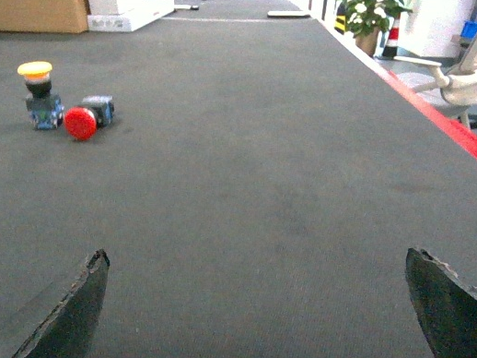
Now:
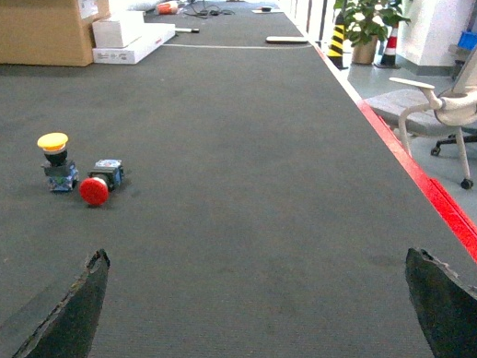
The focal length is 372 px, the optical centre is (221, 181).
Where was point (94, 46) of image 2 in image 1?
[89, 13]
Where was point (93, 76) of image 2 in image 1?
[87, 40]
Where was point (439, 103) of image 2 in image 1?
[446, 81]
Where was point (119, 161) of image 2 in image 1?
[109, 98]
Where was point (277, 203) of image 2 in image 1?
[284, 139]
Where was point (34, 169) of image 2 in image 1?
[18, 112]
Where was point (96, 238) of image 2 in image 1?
[81, 167]
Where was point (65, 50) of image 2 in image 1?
[58, 15]
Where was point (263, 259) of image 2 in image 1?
[270, 186]
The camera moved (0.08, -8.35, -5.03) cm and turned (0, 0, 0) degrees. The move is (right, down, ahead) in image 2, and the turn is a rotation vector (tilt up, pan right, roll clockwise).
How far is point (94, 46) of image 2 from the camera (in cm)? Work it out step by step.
Same point in image 1: (89, 13)
Lens distortion: small
Without the rotation = (89, 13) rotated by (0, 0, 0) degrees = (89, 13)
Parallax in y = 13 - 46 = -33 px
Pixels from centre = 13 - 181 = -168 px
Depth = (focal length * move down - pixels from centre * move ahead) / parallax = (372 * (-8.35) - (-168) * (-5.03)) / (-33) = (-3106.2 - 845.04) / (-33) = -3951.24 / (-33) = 119.7 cm
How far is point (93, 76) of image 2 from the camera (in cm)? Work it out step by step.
Same point in image 1: (87, 40)
Lens distortion: small
Without the rotation = (87, 40) rotated by (0, 0, 0) degrees = (87, 40)
Parallax in y = 40 - 76 = -36 px
Pixels from centre = 40 - 181 = -141 px
Depth = (focal length * move down - pixels from centre * move ahead) / parallax = (372 * (-8.35) - (-141) * (-5.03)) / (-36) = (-3106.2 - 709.23) / (-36) = -3815.43 / (-36) = 106.0 cm
